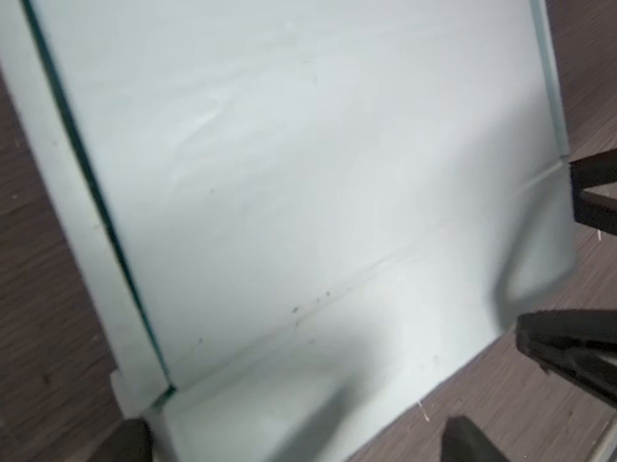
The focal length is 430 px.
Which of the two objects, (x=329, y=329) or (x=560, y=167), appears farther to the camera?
(x=560, y=167)

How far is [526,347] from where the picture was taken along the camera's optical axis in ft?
0.45

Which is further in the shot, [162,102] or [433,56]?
[433,56]

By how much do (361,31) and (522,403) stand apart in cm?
19.1

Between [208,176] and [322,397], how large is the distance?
57mm

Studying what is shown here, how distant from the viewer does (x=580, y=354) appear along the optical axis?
12.6cm

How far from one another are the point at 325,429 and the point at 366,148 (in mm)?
65

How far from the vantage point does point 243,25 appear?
0.09 metres

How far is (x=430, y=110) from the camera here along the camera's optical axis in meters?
0.12

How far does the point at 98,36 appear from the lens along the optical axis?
73 millimetres

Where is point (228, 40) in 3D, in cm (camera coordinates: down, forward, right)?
(-3.7, 8.6, -1.7)

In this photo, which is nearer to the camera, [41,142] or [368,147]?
[41,142]

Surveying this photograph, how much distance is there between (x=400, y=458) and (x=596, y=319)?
0.09 meters

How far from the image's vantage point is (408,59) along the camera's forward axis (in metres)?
0.11

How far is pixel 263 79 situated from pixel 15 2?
46 mm

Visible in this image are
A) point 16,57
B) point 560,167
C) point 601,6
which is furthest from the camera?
point 601,6

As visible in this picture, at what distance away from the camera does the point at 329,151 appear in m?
0.10

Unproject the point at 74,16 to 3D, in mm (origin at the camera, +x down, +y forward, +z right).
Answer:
(-35, 71, -41)

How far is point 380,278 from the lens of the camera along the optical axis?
0.368 ft

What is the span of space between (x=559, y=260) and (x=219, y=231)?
4.90 inches

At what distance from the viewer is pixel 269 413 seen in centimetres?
9.9

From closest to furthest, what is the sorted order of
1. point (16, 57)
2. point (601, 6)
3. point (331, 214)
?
point (16, 57) → point (331, 214) → point (601, 6)

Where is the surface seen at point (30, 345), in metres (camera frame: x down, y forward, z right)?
(0.026, 0.107, -0.070)
